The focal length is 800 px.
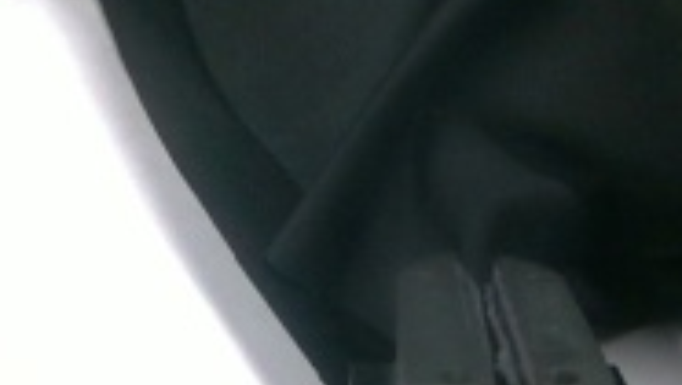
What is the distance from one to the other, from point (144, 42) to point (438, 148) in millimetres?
66

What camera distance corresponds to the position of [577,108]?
0.324ft

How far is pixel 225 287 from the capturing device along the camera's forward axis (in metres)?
0.136

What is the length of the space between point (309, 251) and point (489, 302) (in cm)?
3.2

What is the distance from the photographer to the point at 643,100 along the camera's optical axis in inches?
3.79

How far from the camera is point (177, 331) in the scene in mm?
135

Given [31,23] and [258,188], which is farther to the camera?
[31,23]

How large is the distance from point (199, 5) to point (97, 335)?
6.0 centimetres

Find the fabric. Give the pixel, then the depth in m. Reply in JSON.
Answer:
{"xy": [650, 34], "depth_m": 0.096}

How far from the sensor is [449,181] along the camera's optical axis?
0.106 metres

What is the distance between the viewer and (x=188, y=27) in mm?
145

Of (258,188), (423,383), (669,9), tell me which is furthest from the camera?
(258,188)

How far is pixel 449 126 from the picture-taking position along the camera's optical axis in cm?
10.8

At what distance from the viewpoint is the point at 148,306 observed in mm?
139

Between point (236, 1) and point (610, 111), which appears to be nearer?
point (610, 111)

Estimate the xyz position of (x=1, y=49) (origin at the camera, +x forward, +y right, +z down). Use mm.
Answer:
(179, -72, -30)

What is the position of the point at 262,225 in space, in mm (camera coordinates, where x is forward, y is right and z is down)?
(126, -12, 5)
